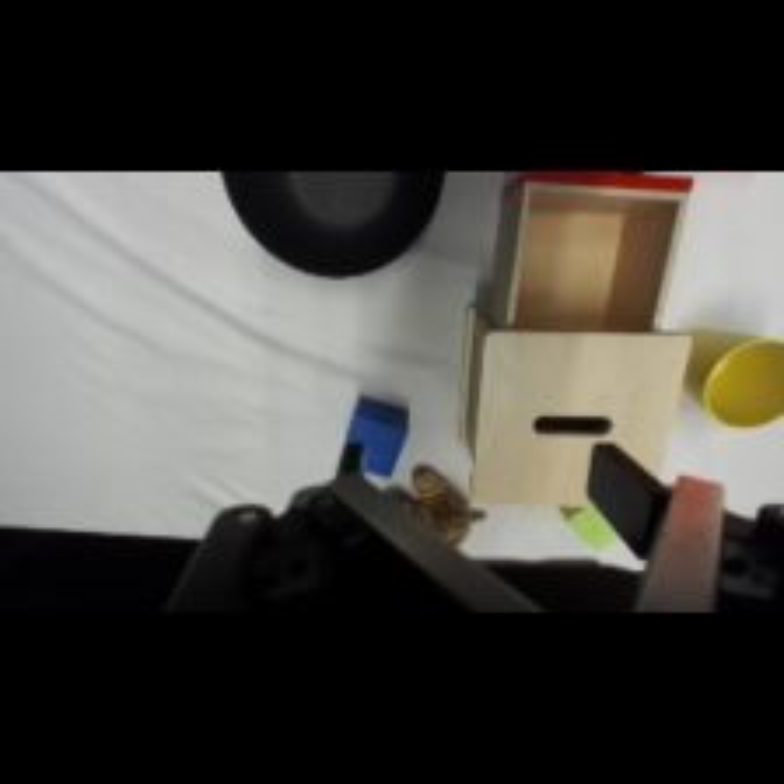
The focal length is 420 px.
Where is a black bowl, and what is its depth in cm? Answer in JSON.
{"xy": [327, 225], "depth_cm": 39.7}
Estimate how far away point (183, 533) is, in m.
0.540
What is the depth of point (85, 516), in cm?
53.8
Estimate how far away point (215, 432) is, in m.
0.485
